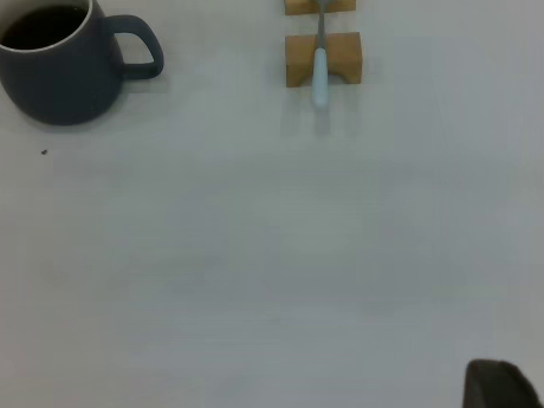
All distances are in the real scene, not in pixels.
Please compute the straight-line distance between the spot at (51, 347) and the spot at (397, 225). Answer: About 25.6 centimetres.
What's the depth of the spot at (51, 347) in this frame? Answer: Close to 48.5 centimetres.
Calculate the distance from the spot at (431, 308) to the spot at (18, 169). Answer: Around 32.4 centimetres.
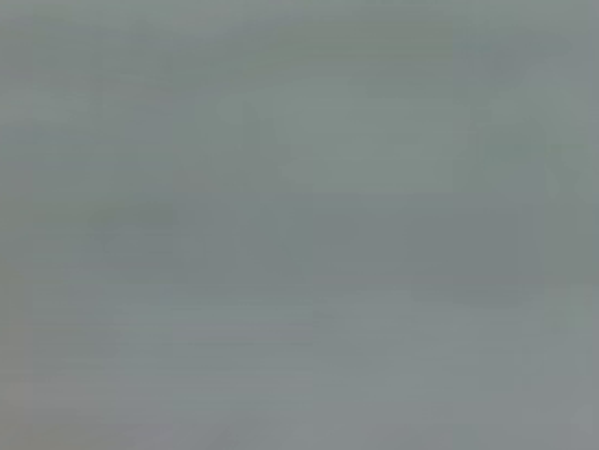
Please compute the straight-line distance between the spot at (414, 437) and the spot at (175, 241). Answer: About 11.6 centimetres.
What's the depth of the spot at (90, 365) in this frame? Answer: Close to 49.0 centimetres.
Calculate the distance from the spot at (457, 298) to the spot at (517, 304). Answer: Around 2.2 centimetres.
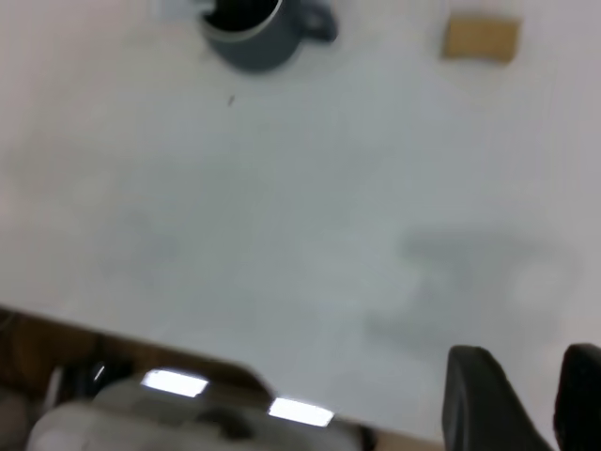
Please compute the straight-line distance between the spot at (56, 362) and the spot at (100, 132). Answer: About 91.5 centimetres.
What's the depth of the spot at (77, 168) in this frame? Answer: Close to 57.7 centimetres.
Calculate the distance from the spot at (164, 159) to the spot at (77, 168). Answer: Around 9.1 centimetres.
